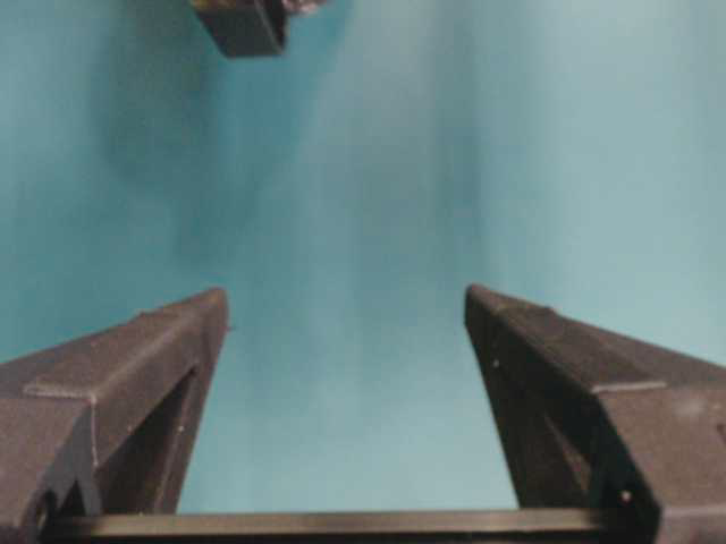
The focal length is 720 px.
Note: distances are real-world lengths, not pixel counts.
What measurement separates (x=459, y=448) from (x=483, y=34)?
126 mm

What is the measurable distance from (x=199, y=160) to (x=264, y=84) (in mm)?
32

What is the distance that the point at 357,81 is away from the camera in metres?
0.23

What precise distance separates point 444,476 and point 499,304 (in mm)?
93

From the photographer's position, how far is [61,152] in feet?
0.75

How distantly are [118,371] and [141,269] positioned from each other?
0.13m

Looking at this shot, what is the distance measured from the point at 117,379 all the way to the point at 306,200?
0.444ft

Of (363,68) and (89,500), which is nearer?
(89,500)

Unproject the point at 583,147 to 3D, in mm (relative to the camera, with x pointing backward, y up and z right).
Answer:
(-217, 36, 70)

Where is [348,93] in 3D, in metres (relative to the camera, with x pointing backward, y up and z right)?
(-0.225, 0.054, 0.000)

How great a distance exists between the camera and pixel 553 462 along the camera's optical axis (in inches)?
4.46

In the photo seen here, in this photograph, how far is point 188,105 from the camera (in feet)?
0.75

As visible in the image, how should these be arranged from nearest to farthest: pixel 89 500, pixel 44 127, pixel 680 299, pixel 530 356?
pixel 89 500 → pixel 530 356 → pixel 680 299 → pixel 44 127

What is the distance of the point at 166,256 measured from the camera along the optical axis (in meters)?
0.22

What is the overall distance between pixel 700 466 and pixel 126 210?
18.9 cm

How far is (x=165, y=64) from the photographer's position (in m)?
0.23

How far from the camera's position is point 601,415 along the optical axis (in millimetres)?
83

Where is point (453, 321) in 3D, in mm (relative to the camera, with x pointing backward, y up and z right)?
(-212, -16, 30)

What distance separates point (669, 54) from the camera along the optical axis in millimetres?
218

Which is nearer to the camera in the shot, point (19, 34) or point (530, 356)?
point (530, 356)

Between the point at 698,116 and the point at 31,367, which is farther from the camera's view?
the point at 698,116

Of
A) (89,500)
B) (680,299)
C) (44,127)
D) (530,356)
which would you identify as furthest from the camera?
(44,127)

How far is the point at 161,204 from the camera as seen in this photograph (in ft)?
0.74
